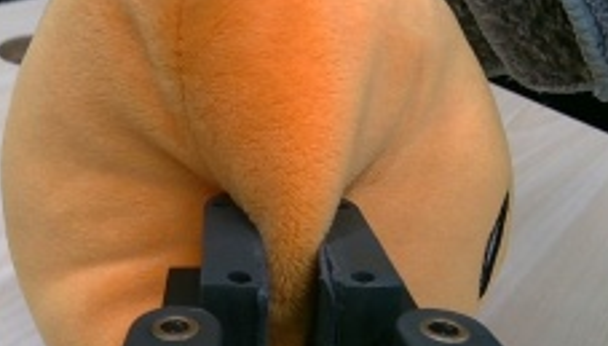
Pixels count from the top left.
1. Judging by depth only, is the surface at (547, 272) nearer to the viewer than the surface at (306, 97)? (yes/no)
No.
2. Tell me the distance from the camera to the surface at (309, 197). I need it in cm. Number only.
8.5
3. The surface at (140, 20) to the surface at (317, 301), how far? I need it in cm. Number only.
4.8
